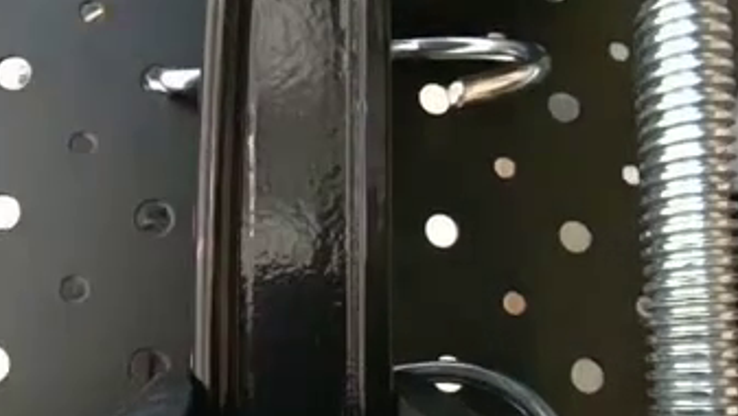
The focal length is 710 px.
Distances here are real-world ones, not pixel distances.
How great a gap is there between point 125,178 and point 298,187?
0.057 m

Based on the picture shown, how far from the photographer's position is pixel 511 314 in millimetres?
156

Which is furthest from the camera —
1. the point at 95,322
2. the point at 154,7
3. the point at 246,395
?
the point at 154,7

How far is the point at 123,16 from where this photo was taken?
15.6 centimetres

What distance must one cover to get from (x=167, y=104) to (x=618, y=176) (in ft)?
0.333

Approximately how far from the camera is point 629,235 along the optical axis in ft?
0.552

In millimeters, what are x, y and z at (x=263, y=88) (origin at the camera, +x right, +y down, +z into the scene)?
(-16, -18, 109)

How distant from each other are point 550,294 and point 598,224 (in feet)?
0.066

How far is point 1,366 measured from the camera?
129 mm

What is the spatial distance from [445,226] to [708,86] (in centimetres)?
5.9

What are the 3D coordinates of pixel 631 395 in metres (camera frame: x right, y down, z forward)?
(0.054, 0.040, 0.157)

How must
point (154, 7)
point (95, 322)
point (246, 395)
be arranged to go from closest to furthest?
point (246, 395)
point (95, 322)
point (154, 7)

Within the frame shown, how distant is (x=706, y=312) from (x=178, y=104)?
10.6 cm

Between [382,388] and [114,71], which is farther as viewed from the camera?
[114,71]

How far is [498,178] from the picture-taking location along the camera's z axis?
16.5 cm

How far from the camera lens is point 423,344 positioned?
0.490ft

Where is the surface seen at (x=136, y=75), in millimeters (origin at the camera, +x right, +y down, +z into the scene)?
(-51, -29, 153)

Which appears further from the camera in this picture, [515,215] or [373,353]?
[515,215]

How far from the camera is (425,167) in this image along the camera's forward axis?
16.1cm

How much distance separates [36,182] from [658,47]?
116 millimetres

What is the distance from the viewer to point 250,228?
0.339 ft

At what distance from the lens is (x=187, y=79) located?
0.496 ft

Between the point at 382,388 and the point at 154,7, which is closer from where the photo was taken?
the point at 382,388
